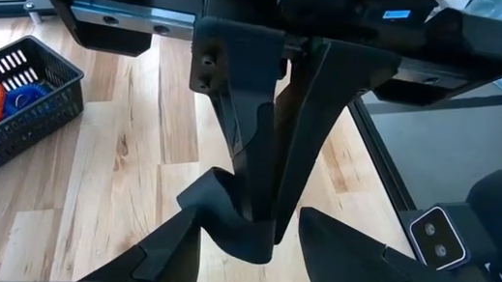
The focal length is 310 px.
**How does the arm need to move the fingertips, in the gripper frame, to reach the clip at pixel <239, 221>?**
0.4cm to the left; 0.2cm up; 0.1cm back

